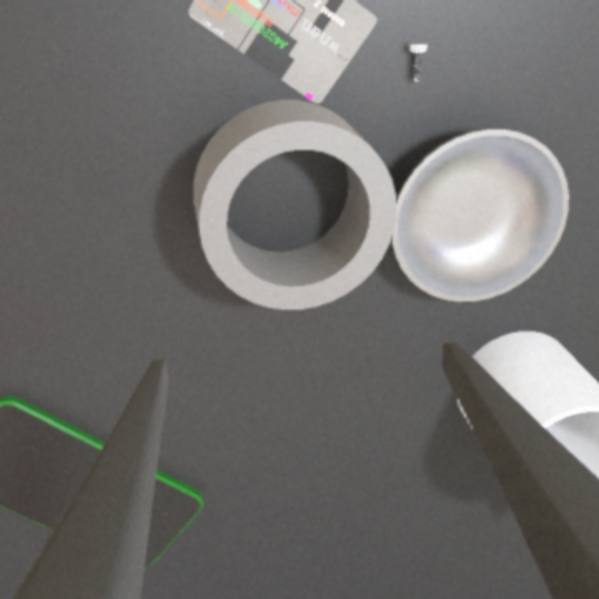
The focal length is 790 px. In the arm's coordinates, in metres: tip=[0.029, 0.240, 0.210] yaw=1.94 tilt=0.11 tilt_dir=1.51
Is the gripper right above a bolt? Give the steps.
Bolt: pixel (416, 59)
Going straight down, the gripper lands at: (199, 75)
Error right in the picture: about 0.116 m
Error up in the picture: about 0.001 m
Picture right, in the arm's axes = (cos(yaw), sin(yaw)) = (cos(1.94), sin(1.94)) = (-0.361, 0.933)
Picture up, in the arm's axes = (-sin(yaw), cos(yaw)) = (-0.933, -0.361)
Move = error right * picture right + error up * picture up = 0.116 * (-0.361, 0.933) + 0.001 * (-0.933, -0.361) = (-0.043, 0.108) m
New position = tip + move = (0.029, 0.240) + (-0.043, 0.108) = (-0.014, 0.348) m
Distance to move = sqrt((-0.043)^2 + 0.108^2) = 0.116 m
Lined up (within 0.02 m)? 0.116 >= 0.02, so no
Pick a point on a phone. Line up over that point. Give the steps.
Phone: pixel (49, 470)
Going straight down, the gripper lands at: (199, 75)
Error right in the picture: about -0.117 m
Error up in the picture: about -0.240 m
Picture right, in the arm's axes = (cos(yaw), sin(yaw)) = (cos(1.94), sin(1.94)) = (-0.361, 0.933)
Picture up, in the arm's axes = (-sin(yaw), cos(yaw)) = (-0.933, -0.361)
Move = error right * picture right + error up * picture up = -0.117 * (-0.361, 0.933) + (-0.240) * (-0.933, -0.361) = (0.266, -0.023) m
New position = tip + move = (0.029, 0.240) + (0.266, -0.023) = (0.295, 0.217) m
Distance to move = sqrt(0.266^2 + (-0.023)^2) = 0.267 m
Lined up before moving (within 0.02 m)? 0.267 >= 0.02, so no
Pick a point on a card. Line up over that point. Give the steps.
Card: pixel (292, 37)
Going straight down, the gripper lands at: (199, 75)
Error right in the picture: about 0.050 m
Error up in the picture: about 0.016 m
Picture right, in the arm's axes = (cos(yaw), sin(yaw)) = (cos(1.94), sin(1.94)) = (-0.361, 0.933)
Picture up, in the arm's axes = (-sin(yaw), cos(yaw)) = (-0.933, -0.361)
Move = error right * picture right + error up * picture up = 0.050 * (-0.361, 0.933) + 0.016 * (-0.933, -0.361) = (-0.033, 0.041) m
New position = tip + move = (0.029, 0.240) + (-0.033, 0.041) = (-0.004, 0.281) m
Distance to move = sqrt((-0.033)^2 + 0.041^2) = 0.053 m
Lined up before moving (within 0.02 m)? 0.053 >= 0.02, so no
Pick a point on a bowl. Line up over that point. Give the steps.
Bowl: pixel (480, 215)
Going straight down, the gripper lands at: (199, 75)
Error right in the picture: about 0.160 m
Error up in the picture: about -0.093 m
Picture right, in the arm's axes = (cos(yaw), sin(yaw)) = (cos(1.94), sin(1.94)) = (-0.361, 0.933)
Picture up, in the arm's axes = (-sin(yaw), cos(yaw)) = (-0.933, -0.361)
Move = error right * picture right + error up * picture up = 0.160 * (-0.361, 0.933) + (-0.093) * (-0.933, -0.361) = (0.029, 0.183) m
New position = tip + move = (0.029, 0.240) + (0.029, 0.183) = (0.058, 0.423) m
Distance to move = sqrt(0.029^2 + 0.183^2) = 0.185 m
Lined up before moving (within 0.02 m)? 0.185 >= 0.02, so no
